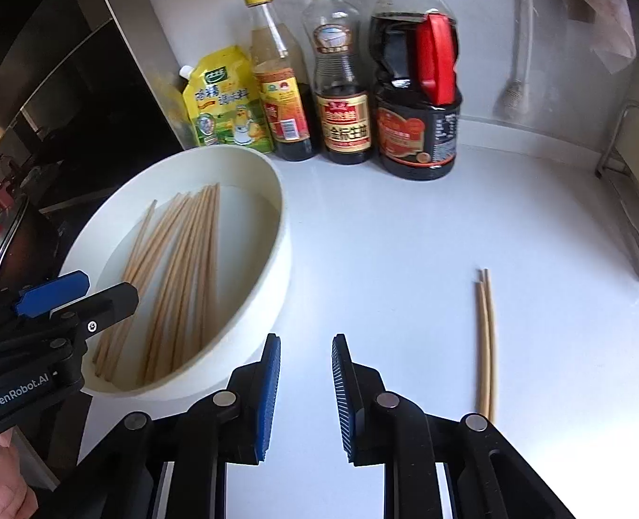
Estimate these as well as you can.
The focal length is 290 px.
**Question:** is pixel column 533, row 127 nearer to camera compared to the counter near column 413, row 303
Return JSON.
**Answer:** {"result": false}

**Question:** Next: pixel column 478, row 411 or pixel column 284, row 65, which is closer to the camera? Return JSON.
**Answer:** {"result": "pixel column 478, row 411"}

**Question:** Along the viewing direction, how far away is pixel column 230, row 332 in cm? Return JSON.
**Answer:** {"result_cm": 16.5}

